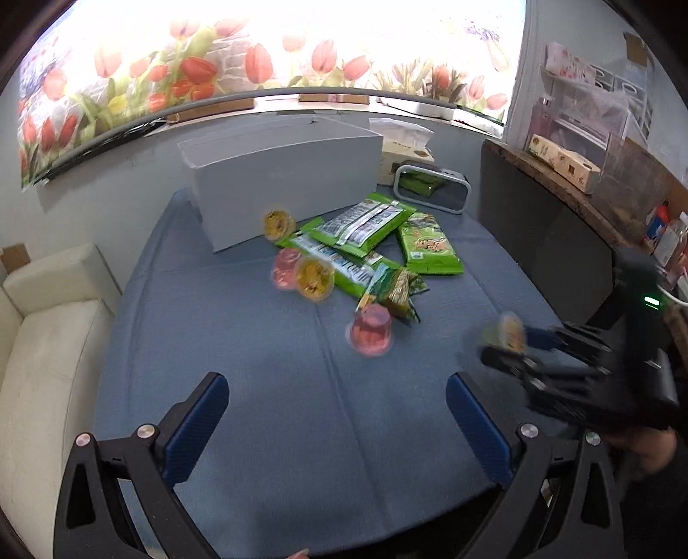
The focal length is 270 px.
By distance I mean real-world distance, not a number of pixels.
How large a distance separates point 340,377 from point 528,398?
0.150m

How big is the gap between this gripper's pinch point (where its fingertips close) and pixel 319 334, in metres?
0.119

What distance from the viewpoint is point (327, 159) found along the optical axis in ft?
1.085

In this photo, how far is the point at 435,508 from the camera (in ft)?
0.473

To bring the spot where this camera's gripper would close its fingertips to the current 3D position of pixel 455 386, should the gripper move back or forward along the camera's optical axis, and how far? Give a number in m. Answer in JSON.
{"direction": "back", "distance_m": 0.030}

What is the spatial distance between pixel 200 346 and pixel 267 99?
29.76 inches

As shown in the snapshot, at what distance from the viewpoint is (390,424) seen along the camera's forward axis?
19.3 centimetres

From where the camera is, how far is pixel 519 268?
1.144 ft

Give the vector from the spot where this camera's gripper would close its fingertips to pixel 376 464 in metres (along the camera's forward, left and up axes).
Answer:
(0.040, -0.027, -0.091)

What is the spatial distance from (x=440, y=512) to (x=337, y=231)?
0.306m

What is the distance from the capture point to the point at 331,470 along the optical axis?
0.542 ft

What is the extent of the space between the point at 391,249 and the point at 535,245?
1194mm

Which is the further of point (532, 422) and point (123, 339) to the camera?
point (123, 339)

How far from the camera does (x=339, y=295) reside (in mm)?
283

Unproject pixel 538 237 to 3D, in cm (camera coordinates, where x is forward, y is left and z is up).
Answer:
(102.1, -98.6, 30.0)

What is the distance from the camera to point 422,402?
8.14 inches

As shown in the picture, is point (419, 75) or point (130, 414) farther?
point (419, 75)

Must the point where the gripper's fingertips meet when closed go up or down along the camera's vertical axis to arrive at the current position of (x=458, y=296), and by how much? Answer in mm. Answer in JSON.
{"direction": "up", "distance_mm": 36}

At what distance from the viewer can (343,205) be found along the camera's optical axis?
0.411 m

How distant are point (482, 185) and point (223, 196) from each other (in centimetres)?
82.8

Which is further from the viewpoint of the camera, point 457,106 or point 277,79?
point 457,106

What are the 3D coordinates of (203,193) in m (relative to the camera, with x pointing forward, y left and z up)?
(0.257, 0.156, 0.119)

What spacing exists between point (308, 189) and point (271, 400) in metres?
0.277

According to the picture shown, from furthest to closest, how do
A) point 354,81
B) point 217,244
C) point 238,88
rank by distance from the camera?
point 354,81
point 238,88
point 217,244

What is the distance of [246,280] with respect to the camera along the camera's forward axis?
289mm

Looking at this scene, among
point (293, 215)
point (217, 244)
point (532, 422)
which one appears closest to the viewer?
point (532, 422)

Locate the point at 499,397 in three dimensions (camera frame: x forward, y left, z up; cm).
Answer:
(20.8, -15.4, -9.7)
